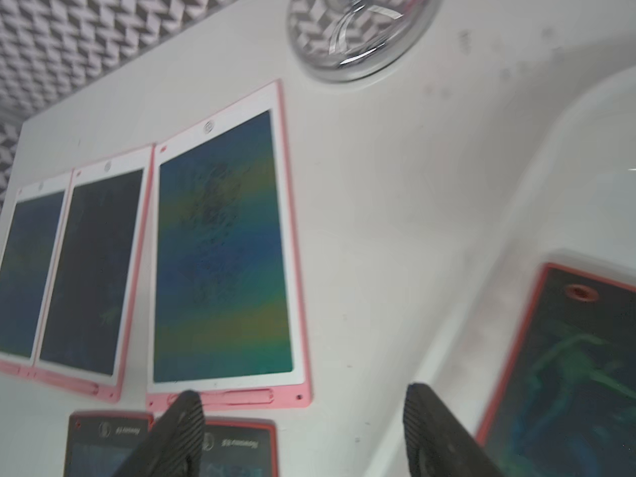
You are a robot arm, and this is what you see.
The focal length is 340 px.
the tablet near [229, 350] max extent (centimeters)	25.4
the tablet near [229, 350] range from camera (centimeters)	27.8
